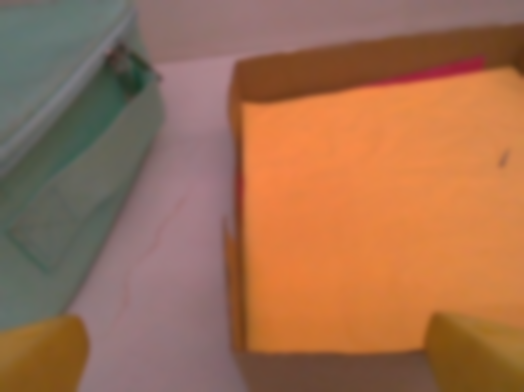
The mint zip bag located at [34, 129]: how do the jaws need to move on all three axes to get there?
left by 10.1 centimeters / up by 3.7 centimeters / forward by 8.4 centimeters

